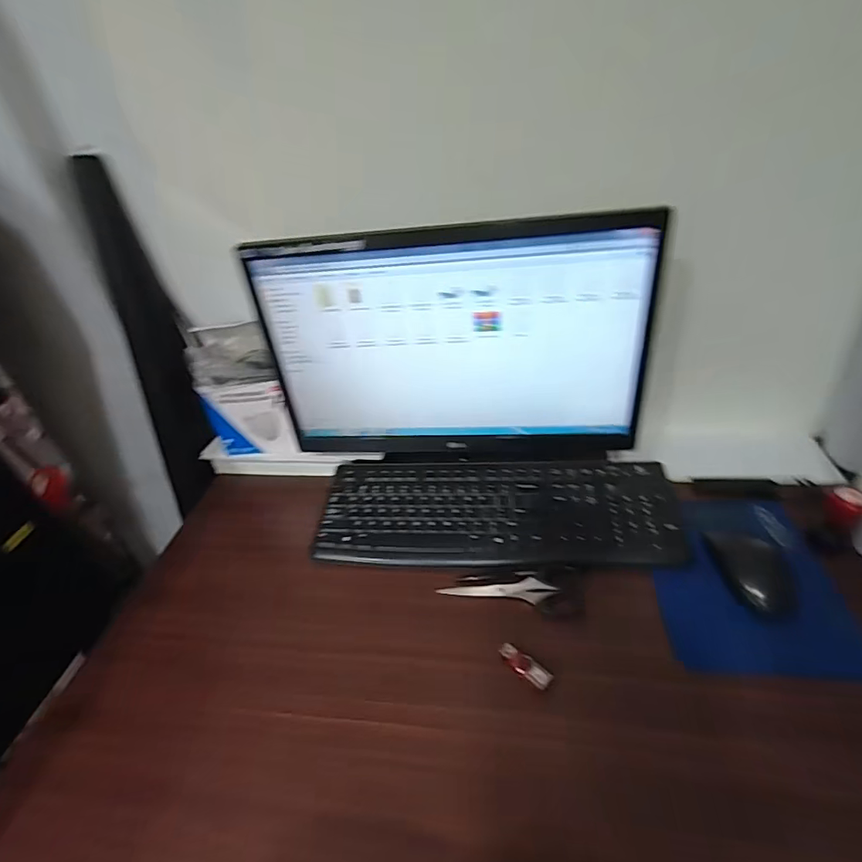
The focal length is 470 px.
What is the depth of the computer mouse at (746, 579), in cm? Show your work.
Edge pixels: (733, 532), (780, 620)
True size ≈ 10.4 cm
Apparent size = √((780 - 733)² + (620 - 532)²) = 100 px
Depth = focal length · true size / apparent size = 470 · 10.4 / 100 = 48.9 cm
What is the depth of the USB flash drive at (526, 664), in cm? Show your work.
Edge pixels: (500, 646), (549, 686)
True size ≈ 5.9 cm
Apparent size = √((549 - 500)² + (686 - 646)²) = 63 px
Depth = focal length · true size / apparent size = 470 · 5.9 / 63 = 44.0 cm
